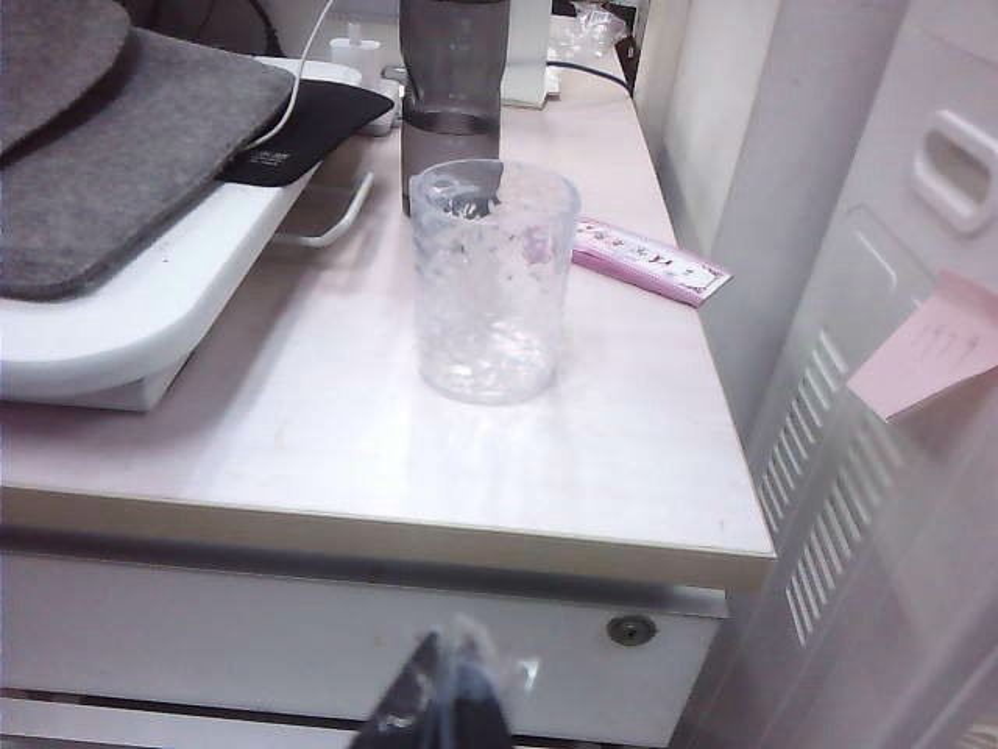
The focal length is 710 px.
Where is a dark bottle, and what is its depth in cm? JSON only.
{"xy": [454, 70], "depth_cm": 47.4}
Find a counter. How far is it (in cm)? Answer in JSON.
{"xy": [360, 470], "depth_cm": 31.5}
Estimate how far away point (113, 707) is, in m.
0.417
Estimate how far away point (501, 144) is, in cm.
68.2
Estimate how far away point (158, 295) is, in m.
0.318
